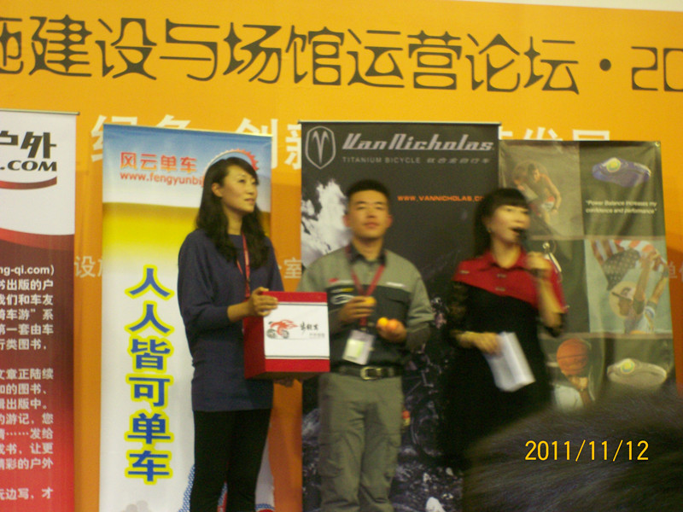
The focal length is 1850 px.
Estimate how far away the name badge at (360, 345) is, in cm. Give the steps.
Edges: (363, 331), (353, 363)
Physical size ≈ 12.5 cm
Apparent size = √((363 - 353)² + (363 - 331)²) = 34 px
Distance from the camera = focal length × physical size / apparent size = 1850 × 12.5 / 34 = 680.1 cm
